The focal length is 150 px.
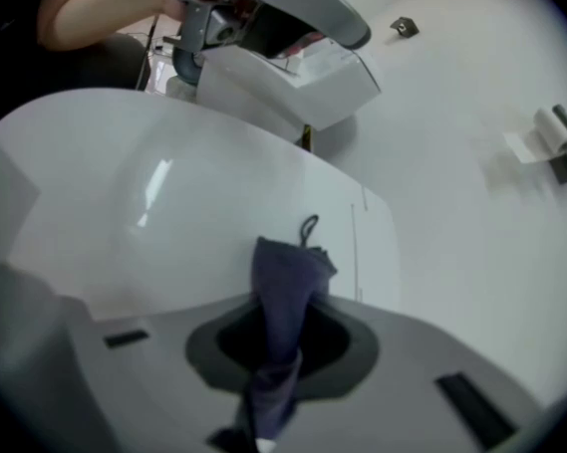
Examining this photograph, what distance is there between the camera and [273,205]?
0.12m

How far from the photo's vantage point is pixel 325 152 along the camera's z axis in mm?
792

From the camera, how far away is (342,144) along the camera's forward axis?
0.69m

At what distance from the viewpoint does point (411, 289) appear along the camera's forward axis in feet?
1.05

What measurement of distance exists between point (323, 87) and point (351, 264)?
21.16 inches

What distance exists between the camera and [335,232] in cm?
16.6

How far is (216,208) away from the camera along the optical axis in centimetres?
9.9

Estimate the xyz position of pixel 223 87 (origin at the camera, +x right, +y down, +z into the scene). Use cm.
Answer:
(-24.3, -56.2, 44.7)

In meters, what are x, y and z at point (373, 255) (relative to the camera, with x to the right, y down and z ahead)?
(0.138, 0.045, 0.210)

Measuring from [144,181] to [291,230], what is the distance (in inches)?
4.57

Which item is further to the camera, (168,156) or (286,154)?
(286,154)

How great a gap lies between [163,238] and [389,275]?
0.32 metres

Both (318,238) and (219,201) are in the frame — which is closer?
(219,201)

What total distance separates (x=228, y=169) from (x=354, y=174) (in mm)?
619

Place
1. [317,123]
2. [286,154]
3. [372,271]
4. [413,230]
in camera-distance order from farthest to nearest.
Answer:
[317,123] → [413,230] → [372,271] → [286,154]

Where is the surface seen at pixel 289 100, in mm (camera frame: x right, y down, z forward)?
(21, -443, 429)

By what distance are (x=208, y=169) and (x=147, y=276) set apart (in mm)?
81

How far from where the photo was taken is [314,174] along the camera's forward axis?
16.5 centimetres

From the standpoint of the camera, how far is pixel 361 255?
190mm

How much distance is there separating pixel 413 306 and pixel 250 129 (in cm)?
51.6

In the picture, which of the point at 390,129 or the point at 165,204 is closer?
the point at 165,204

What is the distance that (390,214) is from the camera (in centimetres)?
29.4

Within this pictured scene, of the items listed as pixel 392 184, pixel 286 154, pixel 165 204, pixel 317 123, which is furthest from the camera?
pixel 317 123
